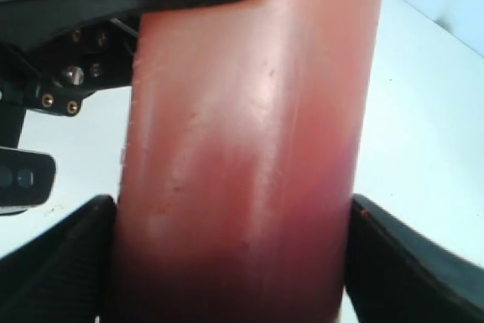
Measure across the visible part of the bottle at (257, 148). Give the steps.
Real size ~ 5.7 cm
Endpoints: (129, 131), (355, 161)
Apparent size = sqrt((355 - 129)**2 + (161 - 131)**2) = 228 px
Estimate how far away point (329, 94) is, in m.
0.096
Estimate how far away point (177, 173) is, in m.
0.094
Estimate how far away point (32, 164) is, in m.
0.169
